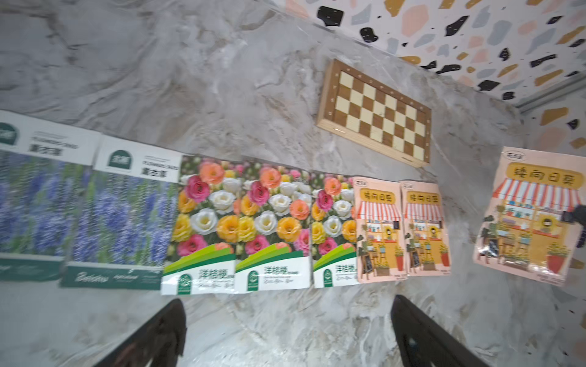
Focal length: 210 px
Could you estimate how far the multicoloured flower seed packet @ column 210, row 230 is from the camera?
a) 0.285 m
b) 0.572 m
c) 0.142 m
a
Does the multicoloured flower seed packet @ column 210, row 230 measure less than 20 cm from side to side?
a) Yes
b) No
a
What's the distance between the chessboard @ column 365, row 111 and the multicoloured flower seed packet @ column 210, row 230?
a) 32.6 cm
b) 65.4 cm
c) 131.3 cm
a
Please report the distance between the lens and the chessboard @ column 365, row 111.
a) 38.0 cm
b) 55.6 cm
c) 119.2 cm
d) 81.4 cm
a
